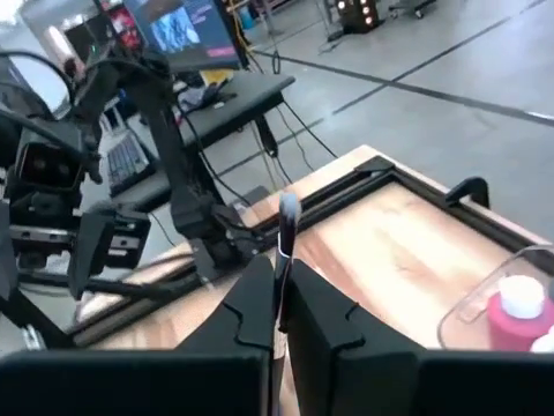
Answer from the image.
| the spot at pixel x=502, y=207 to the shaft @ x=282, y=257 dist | 1.941 metres |
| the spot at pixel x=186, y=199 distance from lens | 0.643 metres |
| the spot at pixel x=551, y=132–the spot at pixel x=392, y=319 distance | 2.028 metres |
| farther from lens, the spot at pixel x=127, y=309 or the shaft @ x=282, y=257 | The spot at pixel x=127, y=309 |
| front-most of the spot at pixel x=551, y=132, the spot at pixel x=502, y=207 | The spot at pixel x=502, y=207 |
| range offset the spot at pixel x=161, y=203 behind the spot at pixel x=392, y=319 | 0.504 metres |
